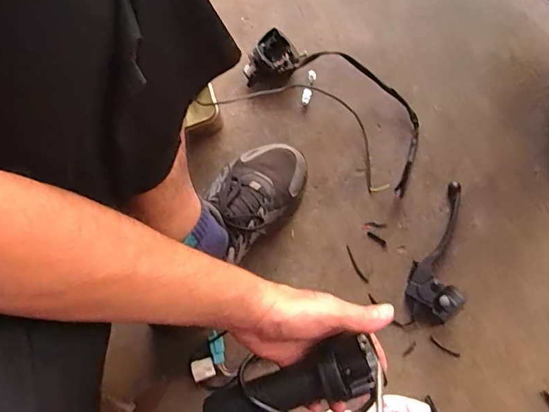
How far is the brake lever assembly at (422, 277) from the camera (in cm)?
55.3
